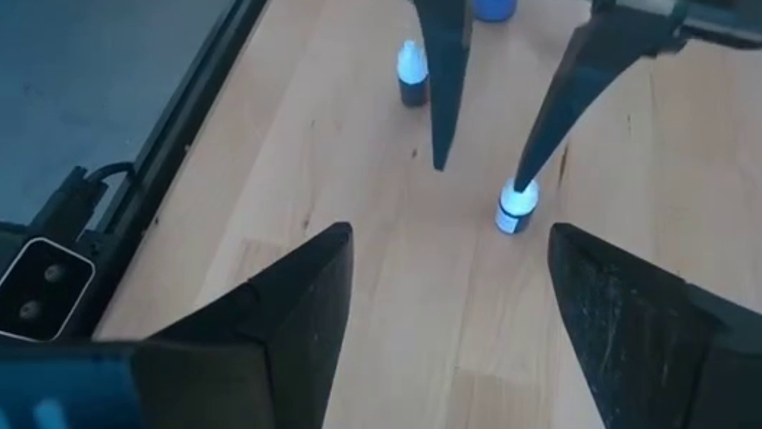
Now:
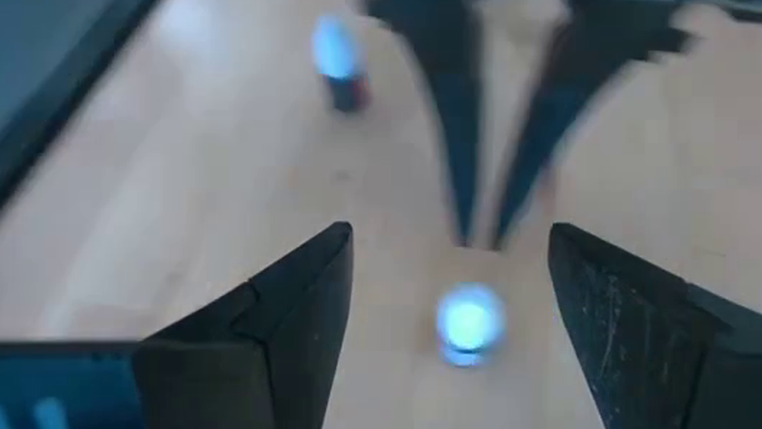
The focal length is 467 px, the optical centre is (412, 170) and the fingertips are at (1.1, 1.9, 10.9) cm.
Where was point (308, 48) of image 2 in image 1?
[394, 60]
